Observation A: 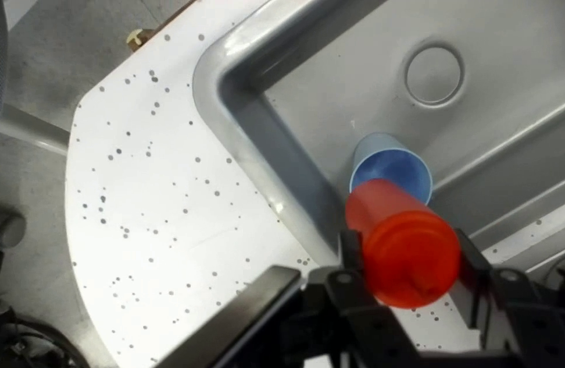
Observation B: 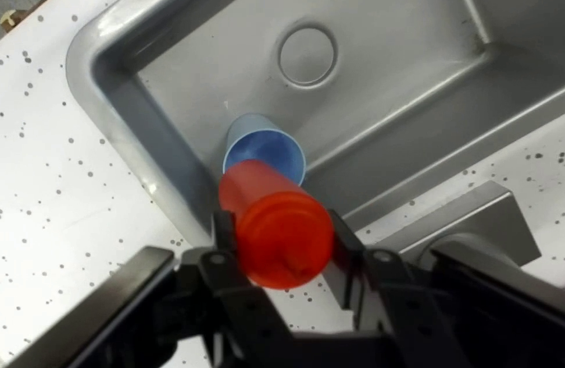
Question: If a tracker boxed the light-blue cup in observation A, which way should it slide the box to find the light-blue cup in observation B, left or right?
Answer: Left.

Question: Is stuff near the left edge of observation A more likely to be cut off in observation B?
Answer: Yes.

